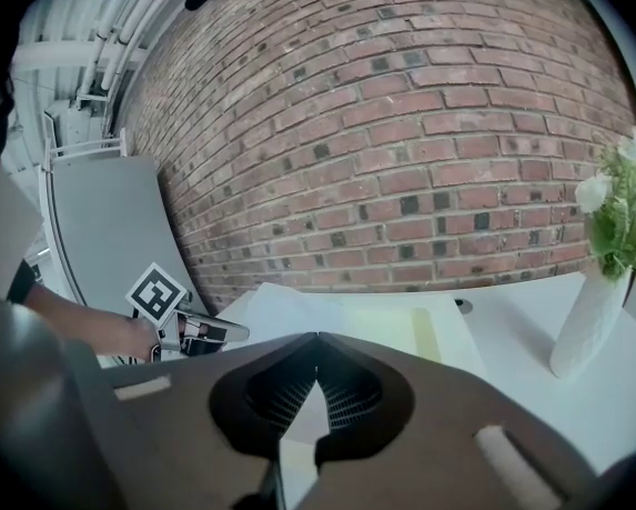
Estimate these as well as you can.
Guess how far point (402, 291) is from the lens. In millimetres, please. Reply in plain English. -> It's roughly 445 mm from the lens.
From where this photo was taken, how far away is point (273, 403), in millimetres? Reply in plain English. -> Point (273, 403) sits about 60 mm away.
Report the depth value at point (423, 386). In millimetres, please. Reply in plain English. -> 44 mm or so.
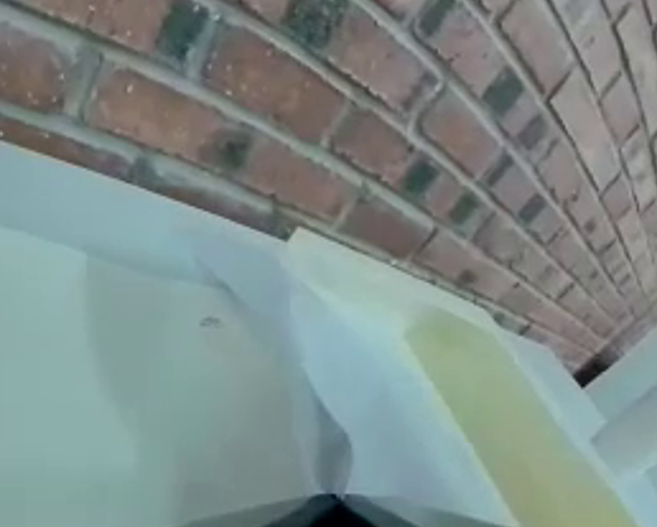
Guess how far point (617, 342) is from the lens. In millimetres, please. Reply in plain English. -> It's roughly 1132 mm from the lens.
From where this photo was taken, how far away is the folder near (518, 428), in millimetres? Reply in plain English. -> The folder near (518, 428) sits about 250 mm away.
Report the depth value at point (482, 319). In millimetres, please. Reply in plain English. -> 315 mm or so.
